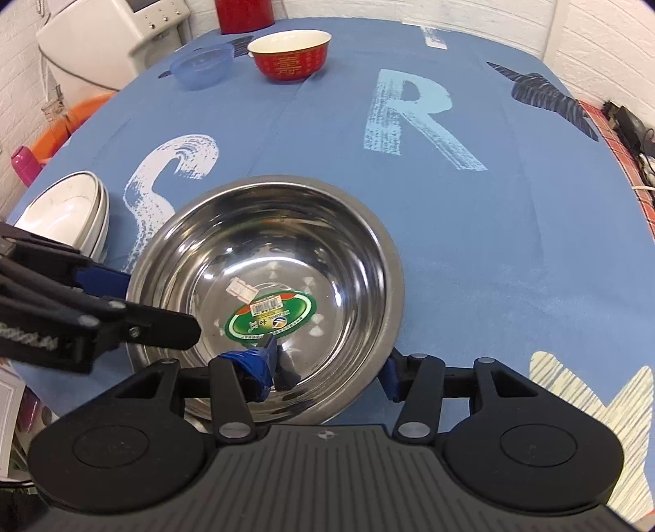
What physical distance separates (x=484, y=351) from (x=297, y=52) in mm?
355

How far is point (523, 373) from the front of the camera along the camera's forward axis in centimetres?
15.4

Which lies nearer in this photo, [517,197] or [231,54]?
[517,197]

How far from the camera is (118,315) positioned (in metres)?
0.09

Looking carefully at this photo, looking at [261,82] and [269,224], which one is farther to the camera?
[261,82]

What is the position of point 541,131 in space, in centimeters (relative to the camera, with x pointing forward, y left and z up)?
(28.7, -26.9, 17.0)

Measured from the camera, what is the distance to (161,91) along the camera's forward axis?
1.277 feet

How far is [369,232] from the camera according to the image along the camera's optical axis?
141 millimetres

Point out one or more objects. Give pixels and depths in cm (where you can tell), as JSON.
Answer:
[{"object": "steel bowl", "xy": [287, 262], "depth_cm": 19.2}, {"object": "counter", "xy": [471, 229], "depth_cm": 21.1}, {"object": "green sticker", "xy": [270, 317], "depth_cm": 18.4}, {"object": "translucent blue bowl", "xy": [201, 66]}, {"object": "glossy red bowl", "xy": [291, 55], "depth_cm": 29.7}, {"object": "white plates", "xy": [70, 213], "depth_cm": 23.2}]

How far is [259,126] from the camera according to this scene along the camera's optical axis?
293 mm

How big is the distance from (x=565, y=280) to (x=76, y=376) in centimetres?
38.2

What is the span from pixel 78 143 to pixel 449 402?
58.2cm

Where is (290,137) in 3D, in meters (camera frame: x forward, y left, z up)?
(0.278, 0.036, 0.126)

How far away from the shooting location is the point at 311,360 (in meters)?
0.16

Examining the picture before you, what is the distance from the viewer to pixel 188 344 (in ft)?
0.43

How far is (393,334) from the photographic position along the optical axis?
11.6 centimetres

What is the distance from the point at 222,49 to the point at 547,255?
50.5 centimetres

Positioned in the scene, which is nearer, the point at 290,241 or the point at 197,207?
the point at 197,207
